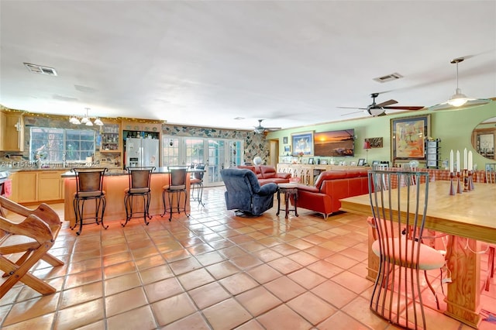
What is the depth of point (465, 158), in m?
2.63
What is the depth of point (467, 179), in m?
2.79
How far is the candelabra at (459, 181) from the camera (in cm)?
250.6
